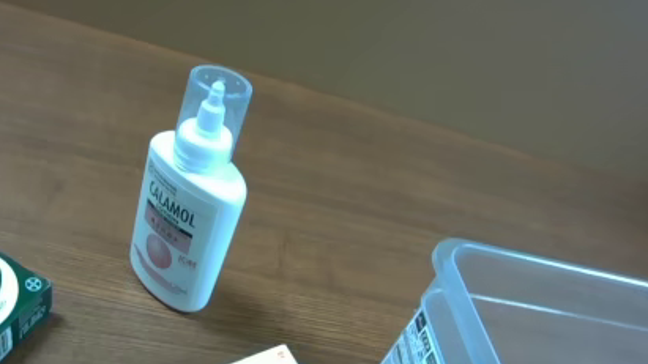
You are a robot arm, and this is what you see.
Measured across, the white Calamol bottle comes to 5.6cm.
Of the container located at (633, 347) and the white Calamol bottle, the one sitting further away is the container.
